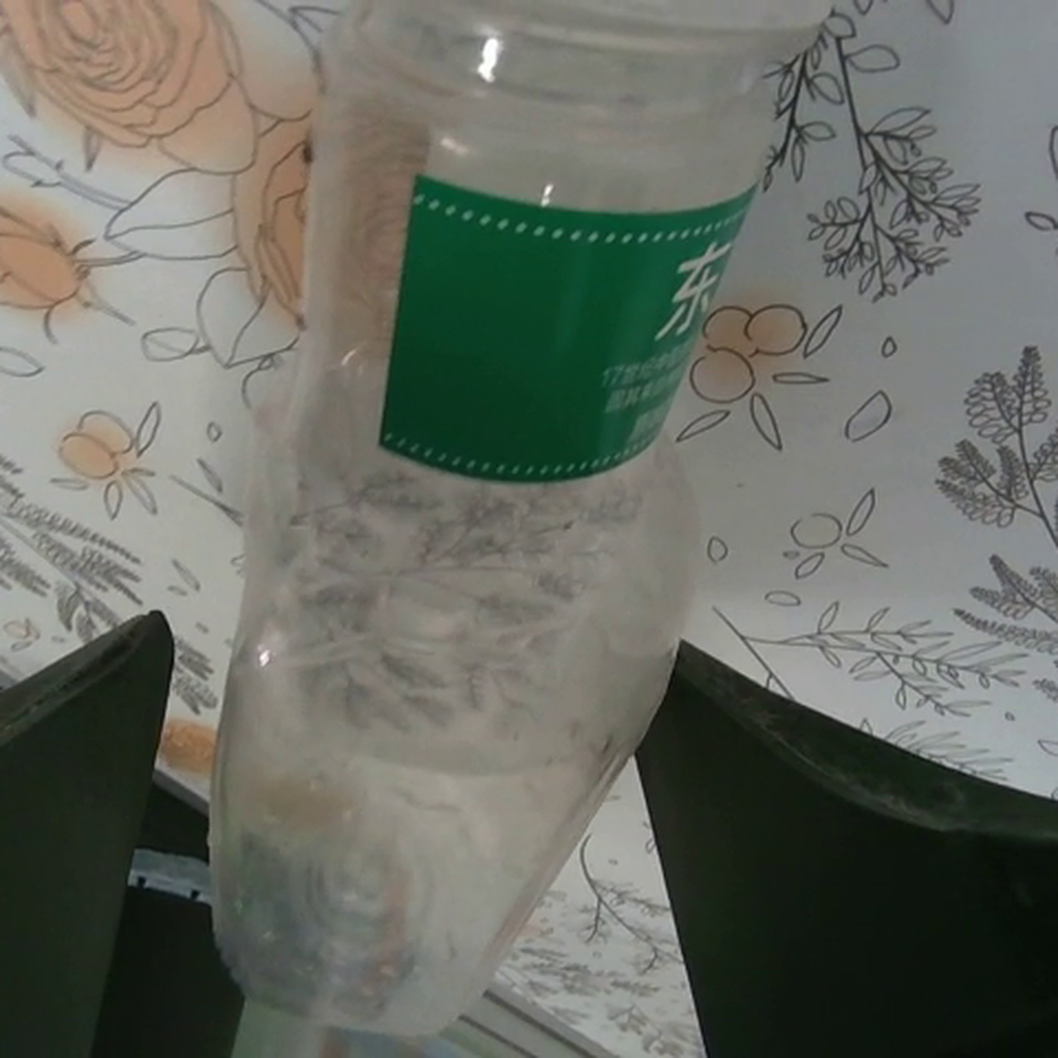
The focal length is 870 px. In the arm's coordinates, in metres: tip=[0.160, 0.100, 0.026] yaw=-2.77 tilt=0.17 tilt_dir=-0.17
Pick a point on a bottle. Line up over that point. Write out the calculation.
Bottle: at (450, 715)
Going straight down, the gripper lands at: (409, 556)
Offset right in the picture ~ 0.013 m
Offset up in the picture ~ 0.019 m, after correcting for the viewing angle (in raw pixels, the point is below the landing spot)
Picture right, in the arm's axes = (cos(yaw), sin(yaw)) = (cos(-2.77), sin(-2.77)) = (-0.932, -0.363)
Picture up, in the arm's axes = (-sin(yaw), cos(yaw)) = (0.363, -0.932)
Move = offset right * picture right + offset up * picture up = 0.013 * (-0.932, -0.363) + 0.019 * (0.363, -0.932) = (-0.005, -0.022) m
New position = tip + move = (0.160, 0.100) + (-0.005, -0.022) = (0.155, 0.078) m
Length of the move = sqrt((-0.005)**2 + (-0.022)**2) = 0.023 m
Lined up before moving (within 0.02 m)? 0.023 >= 0.02, so no
